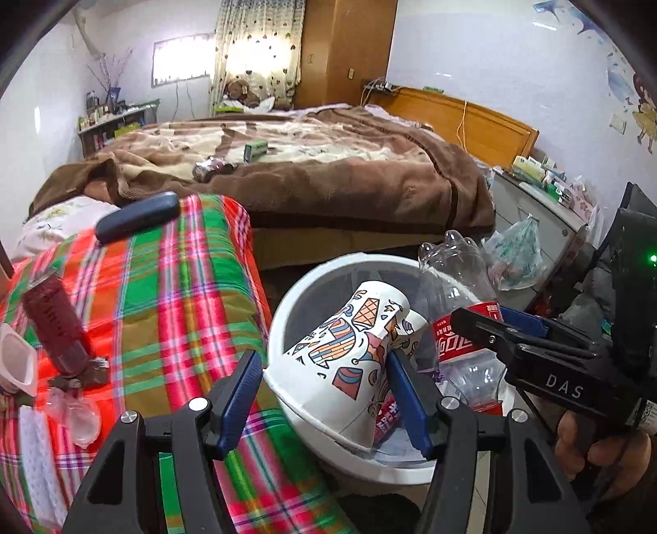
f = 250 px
**distance camera the spot at (111, 243)
(in cm) Number only.**
26.2

**How far is the spot at (527, 284) to the spot at (490, 418) (cm)? Number only.**
89.4

**Compare the spot at (205, 361) with the spot at (490, 418): which one is closer to the camera?**
spot at (490, 418)

**At what distance from the camera does the spot at (527, 284) appear (cm)? Number only.**
68.1

**Ranking the spot at (402, 235) and the spot at (455, 267) by distance from the camera, which comes out farther?**
spot at (402, 235)

**is the camera less than 18 cm away from the spot at (342, 396)**
Yes

